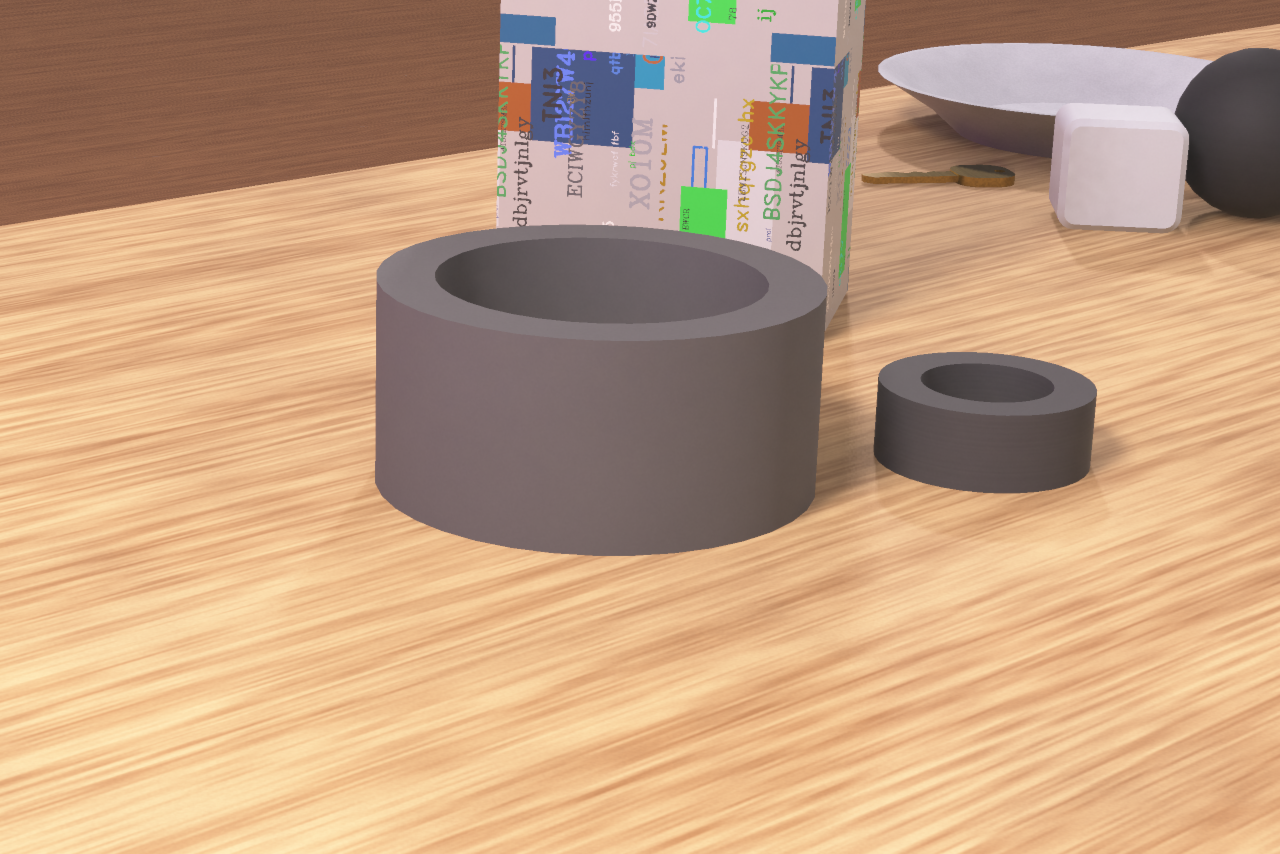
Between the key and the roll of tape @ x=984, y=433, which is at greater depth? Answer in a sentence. Out of the key and the roll of tape @ x=984, y=433, the one further from the camera is the key.
